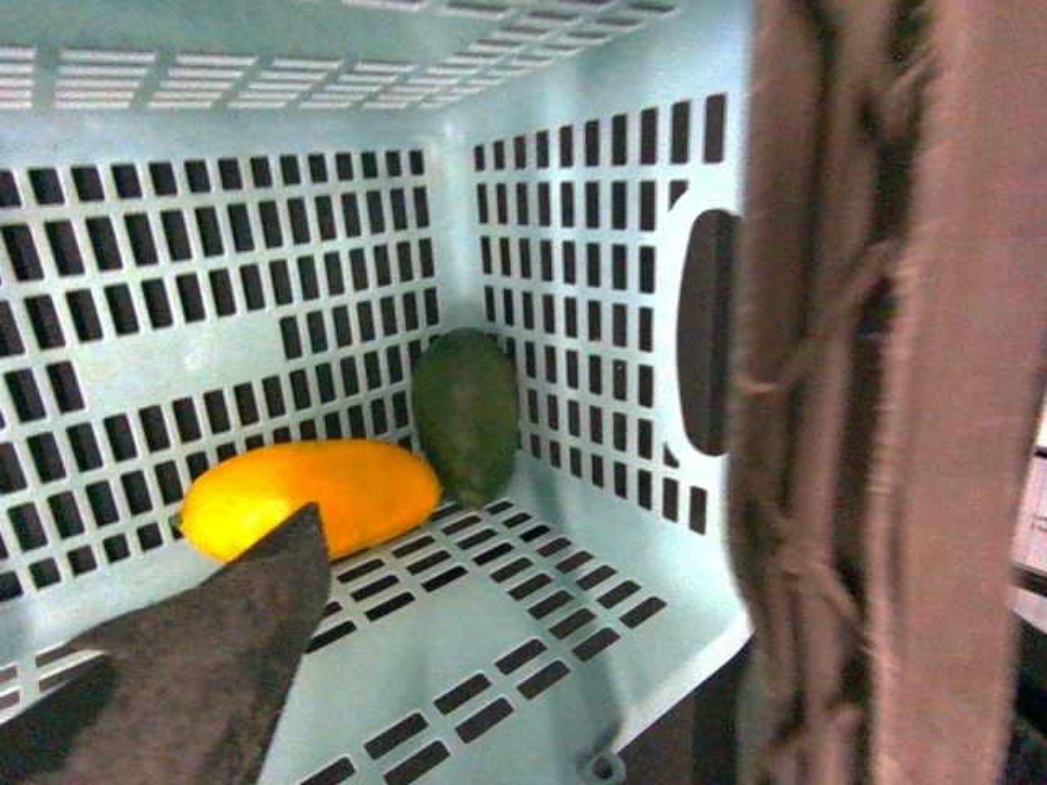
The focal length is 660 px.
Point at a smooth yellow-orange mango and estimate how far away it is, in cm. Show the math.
Pixel: (372, 489)
Edges: (185, 501), (438, 497)
Size in pixels = √((438 − 185)² + (501 − 497)²) = 253 px
Real size ≈ 11.8 cm
Distance = focal length × real size ÷ size in pixels = 660 × 11.8 ÷ 253 = 30.8 cm
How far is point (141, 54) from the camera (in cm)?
19.9
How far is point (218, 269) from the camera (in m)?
0.291
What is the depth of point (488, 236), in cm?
34.1
